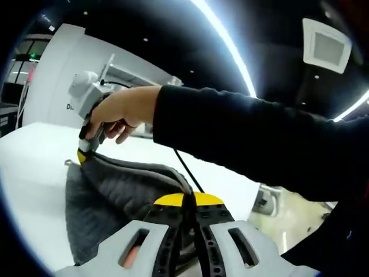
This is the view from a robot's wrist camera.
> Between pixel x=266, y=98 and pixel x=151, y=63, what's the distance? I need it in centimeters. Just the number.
399
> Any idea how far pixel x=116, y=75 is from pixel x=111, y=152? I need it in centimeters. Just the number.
241
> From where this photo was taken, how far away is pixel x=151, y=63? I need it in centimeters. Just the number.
284
